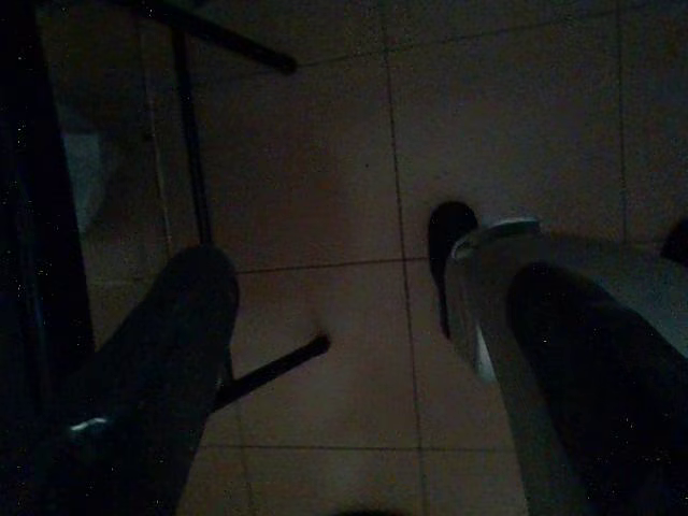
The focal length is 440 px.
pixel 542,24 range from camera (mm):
560
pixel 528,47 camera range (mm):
566
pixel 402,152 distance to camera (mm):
613
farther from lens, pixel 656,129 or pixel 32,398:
pixel 656,129
